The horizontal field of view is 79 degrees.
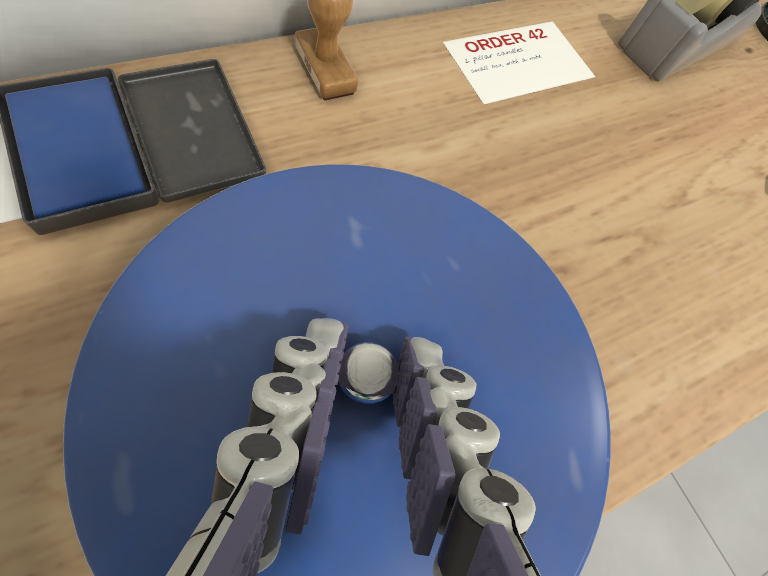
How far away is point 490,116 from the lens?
38.8 cm

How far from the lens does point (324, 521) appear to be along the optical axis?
150 mm

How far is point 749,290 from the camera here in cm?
36.1

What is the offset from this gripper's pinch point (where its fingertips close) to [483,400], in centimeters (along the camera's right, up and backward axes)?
(4.2, -1.2, -2.9)

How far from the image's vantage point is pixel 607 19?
47.3 centimetres

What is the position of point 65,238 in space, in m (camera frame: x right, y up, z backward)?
(-0.195, 0.030, -0.284)

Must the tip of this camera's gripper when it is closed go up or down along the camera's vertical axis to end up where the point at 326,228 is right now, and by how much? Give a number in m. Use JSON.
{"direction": "up", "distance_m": 0.055}

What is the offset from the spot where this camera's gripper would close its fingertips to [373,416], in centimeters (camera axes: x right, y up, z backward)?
(0.1, -1.6, -1.9)

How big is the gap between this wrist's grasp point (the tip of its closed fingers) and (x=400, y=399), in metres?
0.011

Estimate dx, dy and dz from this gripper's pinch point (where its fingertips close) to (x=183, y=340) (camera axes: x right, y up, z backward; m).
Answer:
(-0.067, 0.011, -0.019)

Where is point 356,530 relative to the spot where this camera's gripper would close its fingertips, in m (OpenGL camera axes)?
(-0.005, -0.049, -0.004)

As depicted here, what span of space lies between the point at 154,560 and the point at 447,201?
0.171m

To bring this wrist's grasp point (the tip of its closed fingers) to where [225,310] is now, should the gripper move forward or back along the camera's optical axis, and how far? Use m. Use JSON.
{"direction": "forward", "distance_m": 0.026}

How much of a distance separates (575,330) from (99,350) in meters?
0.183

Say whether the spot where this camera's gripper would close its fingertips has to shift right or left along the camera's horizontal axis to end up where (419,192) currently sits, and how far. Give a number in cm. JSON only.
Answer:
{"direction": "right", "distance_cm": 2.1}

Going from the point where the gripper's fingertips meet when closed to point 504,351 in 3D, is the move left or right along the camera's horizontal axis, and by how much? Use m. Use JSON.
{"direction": "right", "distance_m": 0.053}

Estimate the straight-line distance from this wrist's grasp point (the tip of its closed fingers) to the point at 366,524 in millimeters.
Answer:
48

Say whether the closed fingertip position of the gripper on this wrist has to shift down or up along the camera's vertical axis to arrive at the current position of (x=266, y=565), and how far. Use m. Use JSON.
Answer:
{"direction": "down", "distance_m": 0.023}

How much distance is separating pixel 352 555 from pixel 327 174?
0.148 metres

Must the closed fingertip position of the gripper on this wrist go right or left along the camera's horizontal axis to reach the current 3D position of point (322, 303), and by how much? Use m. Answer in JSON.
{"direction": "left", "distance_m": 0.019}
